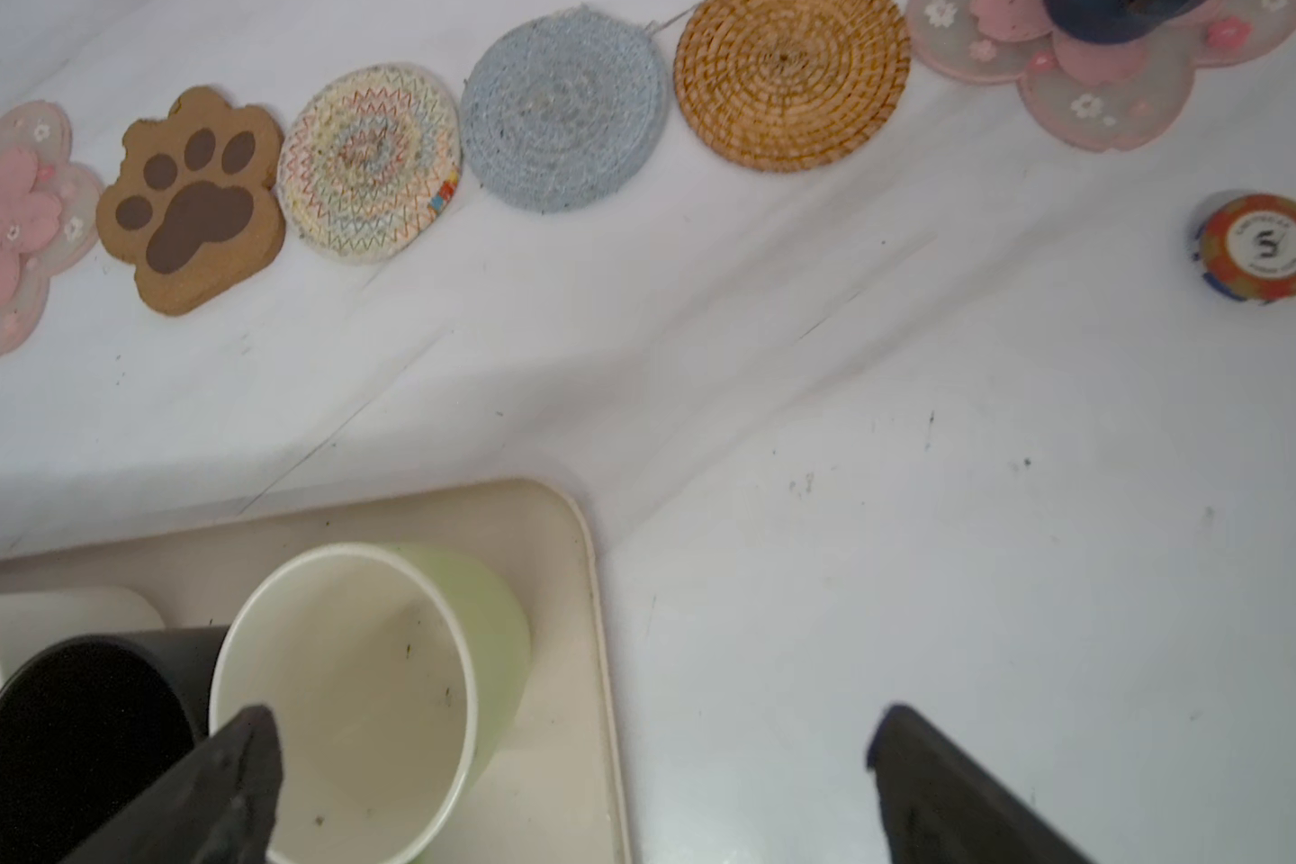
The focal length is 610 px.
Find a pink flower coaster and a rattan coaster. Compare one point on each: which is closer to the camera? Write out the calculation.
Pink flower coaster: at (1103, 100), depth ≈ 26.2 cm
Rattan coaster: at (793, 64), depth ≈ 28.8 cm
Comparison: 26.2 < 28.8
Closer to the camera: pink flower coaster
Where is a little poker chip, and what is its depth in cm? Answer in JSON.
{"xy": [1261, 247], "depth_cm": 23.3}
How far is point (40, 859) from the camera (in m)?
0.20
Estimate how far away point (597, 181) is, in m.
0.30
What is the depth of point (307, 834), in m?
0.17
